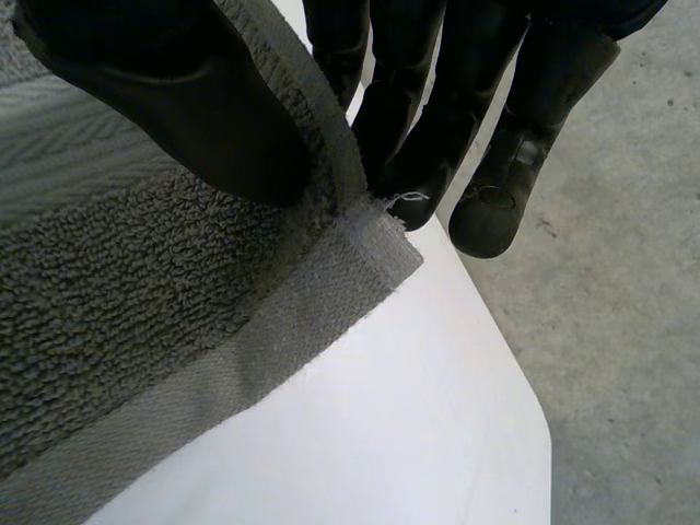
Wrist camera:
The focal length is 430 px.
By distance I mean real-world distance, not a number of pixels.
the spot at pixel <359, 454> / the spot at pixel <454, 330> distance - 216 mm
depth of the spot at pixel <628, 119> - 440 mm
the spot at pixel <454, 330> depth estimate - 423 mm
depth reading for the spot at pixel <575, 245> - 491 mm
